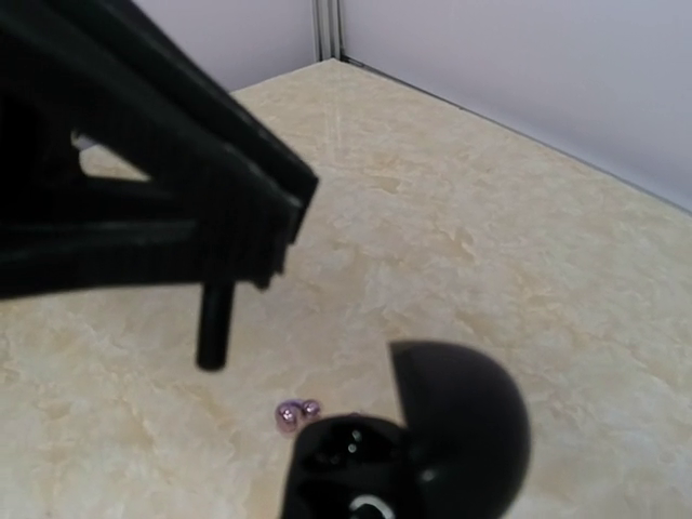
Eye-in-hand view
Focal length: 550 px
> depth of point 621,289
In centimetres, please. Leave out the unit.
43.0
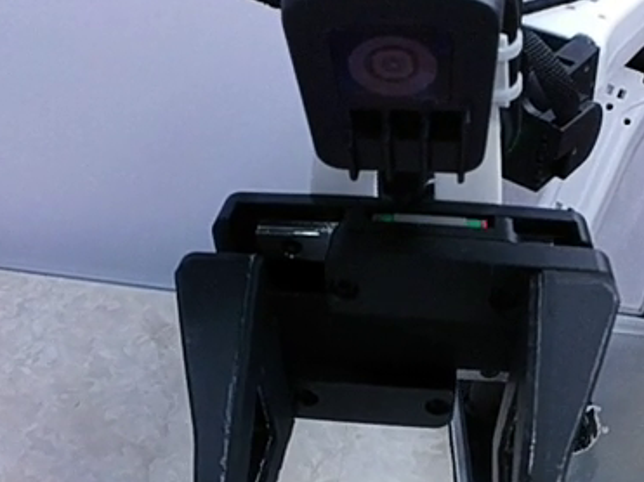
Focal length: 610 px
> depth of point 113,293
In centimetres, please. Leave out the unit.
65.9
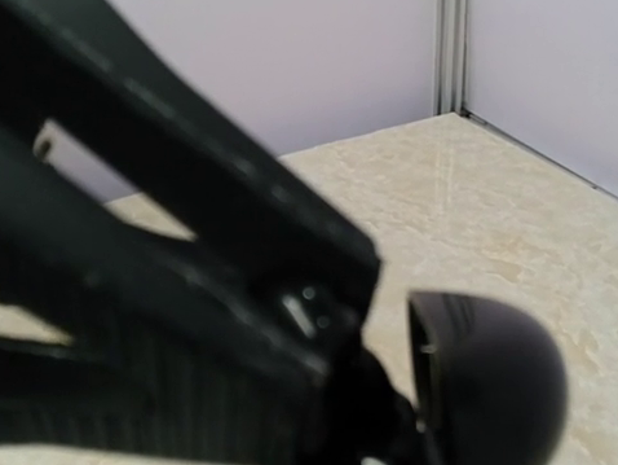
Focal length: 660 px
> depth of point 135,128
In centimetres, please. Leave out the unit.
7.6
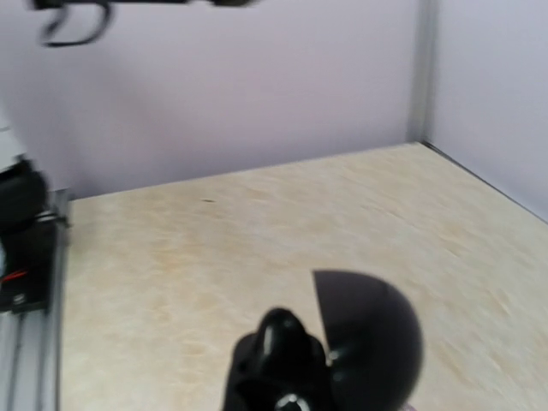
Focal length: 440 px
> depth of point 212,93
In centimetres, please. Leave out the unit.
76.0
